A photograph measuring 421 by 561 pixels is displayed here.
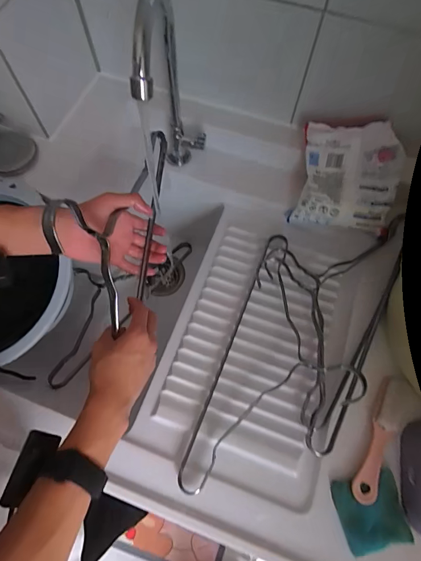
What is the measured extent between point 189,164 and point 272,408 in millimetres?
441

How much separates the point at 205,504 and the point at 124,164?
21.77 inches

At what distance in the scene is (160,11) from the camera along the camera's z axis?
1.192 feet

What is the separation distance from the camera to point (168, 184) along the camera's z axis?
616 mm

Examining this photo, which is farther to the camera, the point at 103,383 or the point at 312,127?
the point at 312,127

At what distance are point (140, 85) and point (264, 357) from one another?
38.2 centimetres

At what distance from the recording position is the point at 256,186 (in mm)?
604

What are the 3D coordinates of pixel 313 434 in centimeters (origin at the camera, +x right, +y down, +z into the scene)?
(13.5, 20.2, 43.1)

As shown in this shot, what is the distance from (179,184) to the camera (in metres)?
0.615

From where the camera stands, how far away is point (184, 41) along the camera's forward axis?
50.8cm

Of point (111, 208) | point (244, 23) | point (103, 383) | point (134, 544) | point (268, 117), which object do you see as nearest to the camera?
point (103, 383)

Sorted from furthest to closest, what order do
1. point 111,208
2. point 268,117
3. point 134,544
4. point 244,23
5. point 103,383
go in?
point 134,544 > point 268,117 > point 244,23 > point 111,208 > point 103,383

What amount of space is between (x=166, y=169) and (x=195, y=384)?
0.386m

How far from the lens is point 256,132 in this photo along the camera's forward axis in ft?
1.922

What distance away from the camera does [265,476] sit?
1.405ft

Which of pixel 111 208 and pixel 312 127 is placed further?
pixel 312 127

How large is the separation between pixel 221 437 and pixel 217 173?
1.450ft

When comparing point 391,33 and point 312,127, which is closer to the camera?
point 391,33

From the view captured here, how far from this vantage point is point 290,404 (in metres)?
0.463

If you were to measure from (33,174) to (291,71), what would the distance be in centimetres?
44.3

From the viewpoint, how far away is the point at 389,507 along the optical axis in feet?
1.326

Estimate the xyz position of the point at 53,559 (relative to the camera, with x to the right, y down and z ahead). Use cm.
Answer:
(-13.1, 23.2, 27.3)

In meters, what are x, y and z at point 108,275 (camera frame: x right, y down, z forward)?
(-0.129, -0.007, 0.414)
